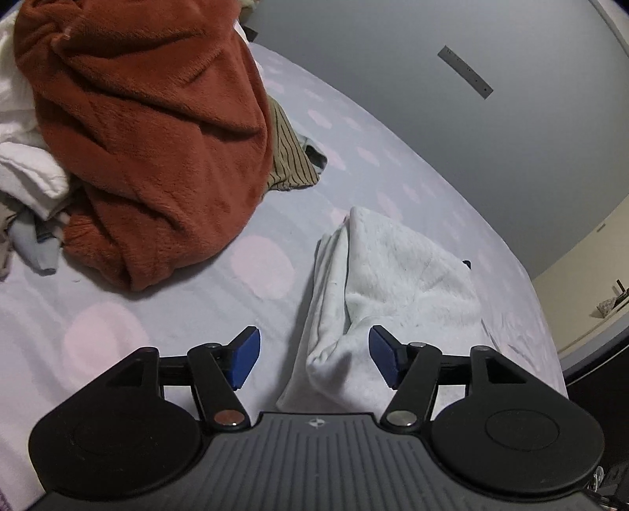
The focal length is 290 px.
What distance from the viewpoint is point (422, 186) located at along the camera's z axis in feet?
2.520

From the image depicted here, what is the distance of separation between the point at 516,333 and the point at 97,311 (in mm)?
768

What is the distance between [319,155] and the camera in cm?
42.9

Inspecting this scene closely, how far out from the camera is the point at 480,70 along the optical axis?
50.00 inches

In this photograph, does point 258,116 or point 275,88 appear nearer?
point 258,116

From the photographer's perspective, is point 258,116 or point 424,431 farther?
point 258,116

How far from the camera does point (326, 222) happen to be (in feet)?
1.215

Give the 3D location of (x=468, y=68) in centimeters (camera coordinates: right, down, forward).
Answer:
(93.6, -117.2, 128.9)

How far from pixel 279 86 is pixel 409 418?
73.9 cm

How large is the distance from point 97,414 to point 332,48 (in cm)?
193.8

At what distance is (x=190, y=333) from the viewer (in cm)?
19.1

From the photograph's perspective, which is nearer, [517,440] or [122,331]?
[517,440]

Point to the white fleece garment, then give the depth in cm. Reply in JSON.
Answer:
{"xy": [393, 283], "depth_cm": 26.8}

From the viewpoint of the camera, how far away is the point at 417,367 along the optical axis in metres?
0.078

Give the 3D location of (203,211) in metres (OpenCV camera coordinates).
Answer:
(-0.084, -0.037, 0.206)

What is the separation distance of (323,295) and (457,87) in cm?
181.2

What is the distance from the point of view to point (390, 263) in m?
0.281

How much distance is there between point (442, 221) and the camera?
67.3 cm
